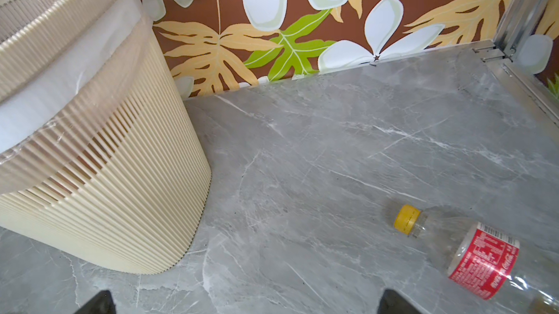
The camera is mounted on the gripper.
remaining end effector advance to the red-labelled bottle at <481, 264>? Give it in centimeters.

10.9 cm

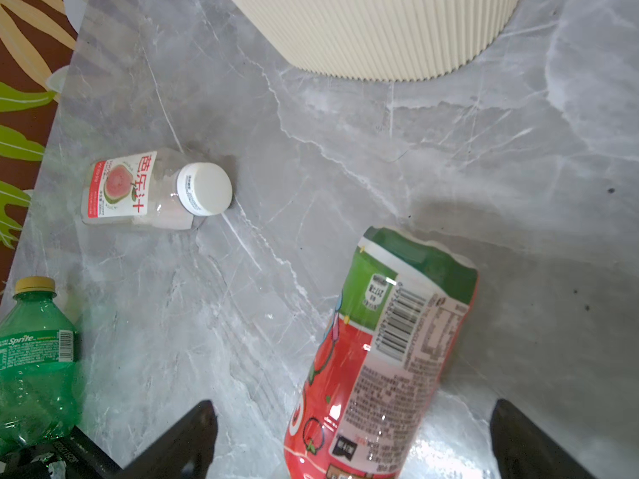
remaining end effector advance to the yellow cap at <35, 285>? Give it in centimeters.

19.7 cm

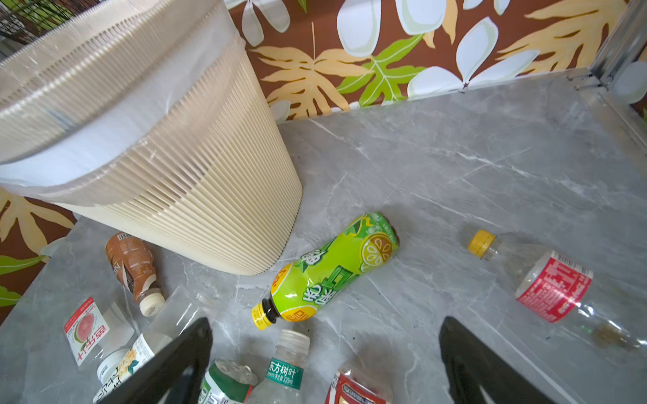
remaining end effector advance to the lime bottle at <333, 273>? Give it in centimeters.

14.8 cm

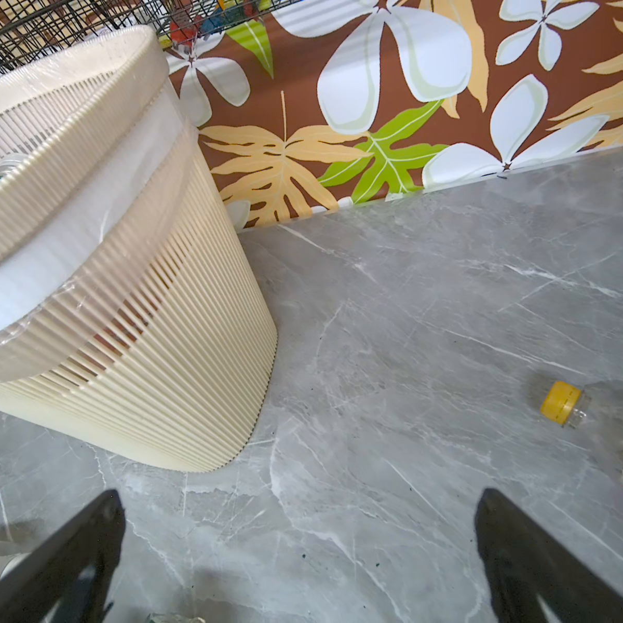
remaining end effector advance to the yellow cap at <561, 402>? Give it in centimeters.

15.0 cm

